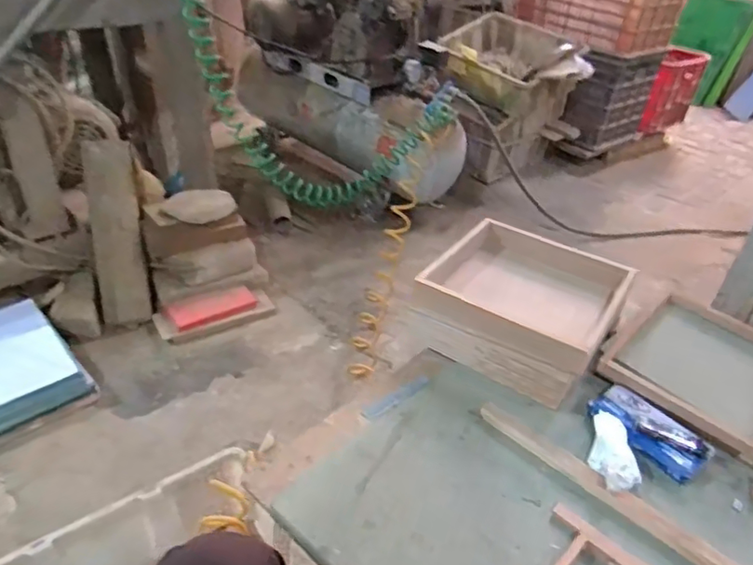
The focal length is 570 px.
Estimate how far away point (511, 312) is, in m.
0.716
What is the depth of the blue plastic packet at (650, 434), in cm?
64.0
